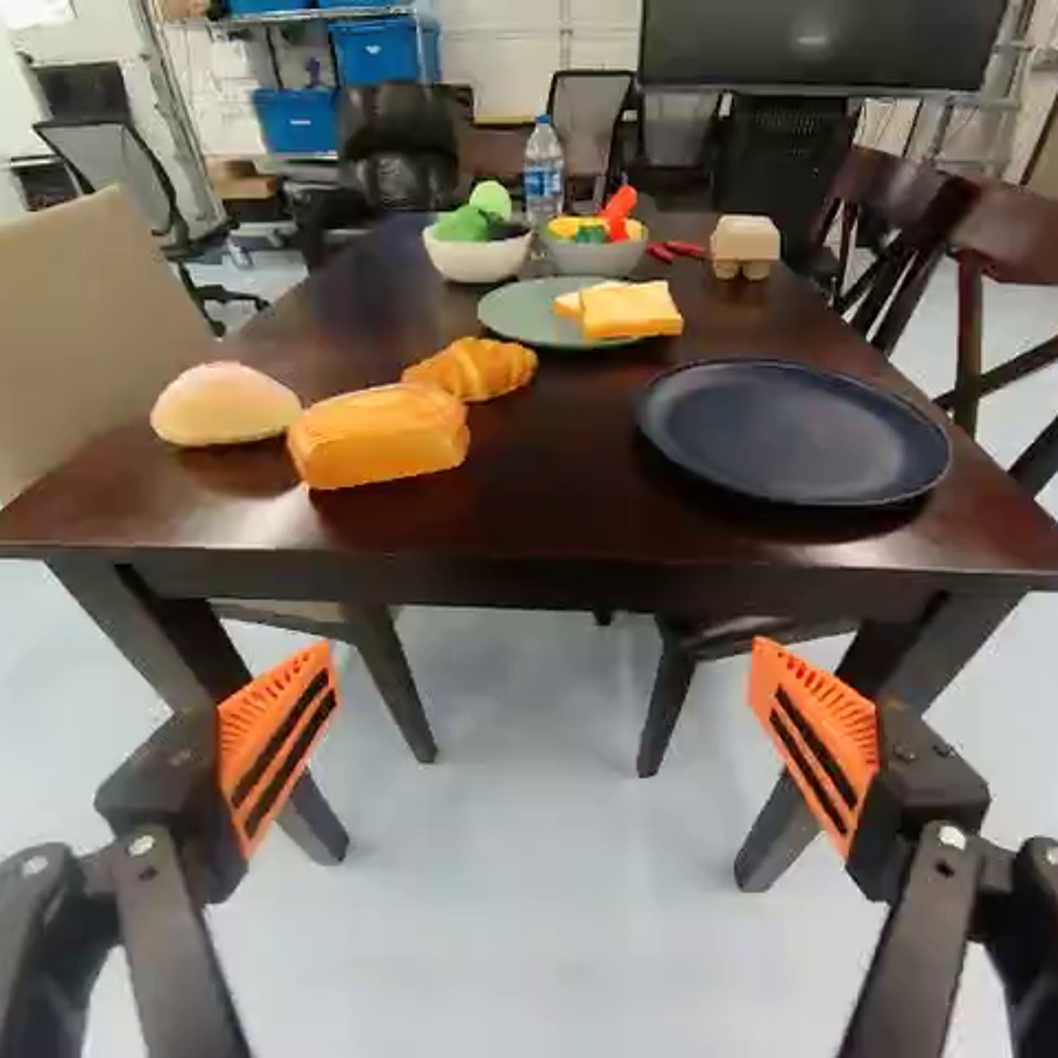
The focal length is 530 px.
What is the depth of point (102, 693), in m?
1.038
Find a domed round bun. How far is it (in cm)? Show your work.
Location: (225, 402)
Opposite edges: (225, 362), (225, 444)
Size in the image = 444 − 362 = 82 px
Physical size ≈ 6.5 cm
Depth = focal length × physical size ÷ size in the image = 530 × 6.5 ÷ 82 = 42.0 cm
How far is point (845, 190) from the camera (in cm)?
94.6
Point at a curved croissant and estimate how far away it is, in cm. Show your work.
Location: (472, 369)
Opposite edges: (404, 371), (534, 371)
Size in the image = 534 − 404 = 130 px
Physical size ≈ 12.8 cm
Depth = focal length × physical size ÷ size in the image = 530 × 12.8 ÷ 130 = 52.2 cm
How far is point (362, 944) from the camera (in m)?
0.744
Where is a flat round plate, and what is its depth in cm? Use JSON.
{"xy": [794, 433], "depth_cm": 45.8}
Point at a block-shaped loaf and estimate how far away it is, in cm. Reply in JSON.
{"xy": [380, 437], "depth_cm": 37.8}
